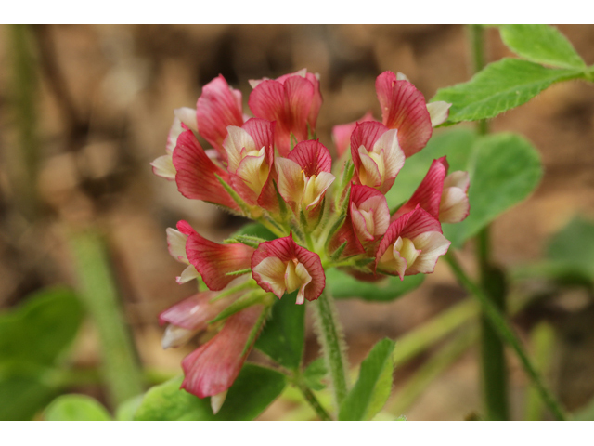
object length the pink flower @ (x=222, y=355) (mm)	12
the green leaf @ (x=200, y=409) distance to camera (mm)	101
sensor-to-flower cluster distance (mm)	91
the flower cluster max extent (mm)	36
camera range to the pink flower @ (x=222, y=355) (mm)	95
